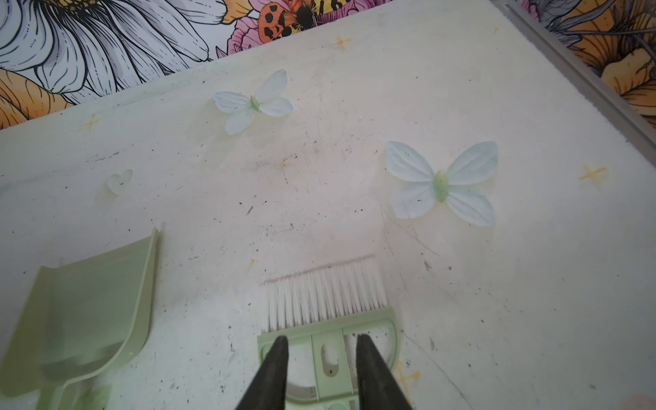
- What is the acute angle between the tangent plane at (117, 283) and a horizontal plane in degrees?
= 0
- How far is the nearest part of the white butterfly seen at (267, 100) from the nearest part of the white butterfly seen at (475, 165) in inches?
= 5.1
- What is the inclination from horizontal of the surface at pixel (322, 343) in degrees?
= 1
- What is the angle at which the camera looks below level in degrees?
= 62
